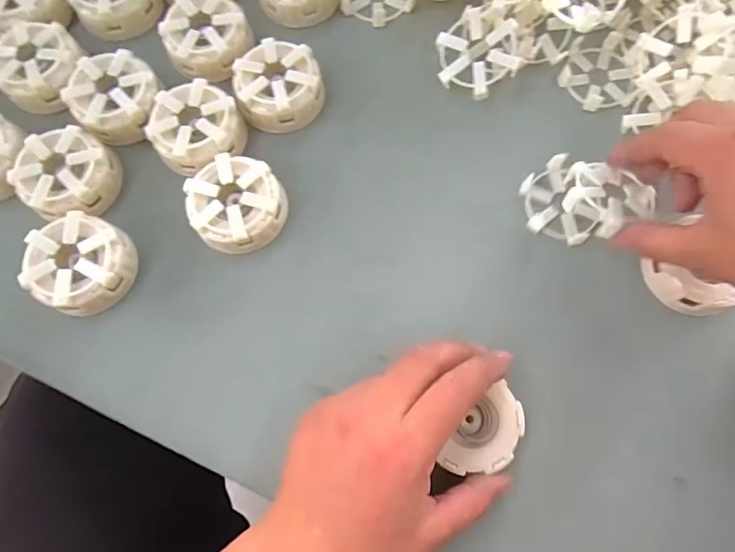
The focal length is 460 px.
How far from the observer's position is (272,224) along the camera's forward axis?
0.304 meters

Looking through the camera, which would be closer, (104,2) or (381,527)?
(381,527)

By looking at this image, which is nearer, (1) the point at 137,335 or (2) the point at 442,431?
(2) the point at 442,431

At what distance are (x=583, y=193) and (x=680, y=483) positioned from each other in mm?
186

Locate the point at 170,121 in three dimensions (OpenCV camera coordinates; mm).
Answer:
(-133, -104, 312)

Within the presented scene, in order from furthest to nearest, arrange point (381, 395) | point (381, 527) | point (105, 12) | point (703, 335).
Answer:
point (105, 12) > point (703, 335) > point (381, 395) > point (381, 527)

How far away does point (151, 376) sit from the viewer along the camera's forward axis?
0.992 ft

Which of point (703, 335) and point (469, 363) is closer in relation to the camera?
point (469, 363)

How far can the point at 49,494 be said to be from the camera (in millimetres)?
310

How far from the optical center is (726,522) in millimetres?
275

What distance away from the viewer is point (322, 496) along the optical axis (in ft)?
0.734

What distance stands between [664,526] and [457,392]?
16.4 cm

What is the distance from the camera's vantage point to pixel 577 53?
345mm

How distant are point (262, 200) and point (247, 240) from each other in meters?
0.028

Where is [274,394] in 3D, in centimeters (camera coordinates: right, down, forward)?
(-6.0, 7.6, 29.8)

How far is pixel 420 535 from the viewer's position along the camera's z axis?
0.226 meters

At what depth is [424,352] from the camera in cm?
25.6

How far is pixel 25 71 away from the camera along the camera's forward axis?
31.5cm

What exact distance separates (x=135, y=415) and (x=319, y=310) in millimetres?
133

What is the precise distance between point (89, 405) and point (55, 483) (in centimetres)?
7.4

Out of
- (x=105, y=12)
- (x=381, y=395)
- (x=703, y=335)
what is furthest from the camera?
(x=105, y=12)

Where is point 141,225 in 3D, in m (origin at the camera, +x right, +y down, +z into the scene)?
(-0.158, -0.035, 0.323)

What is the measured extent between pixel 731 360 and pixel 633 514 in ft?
0.380
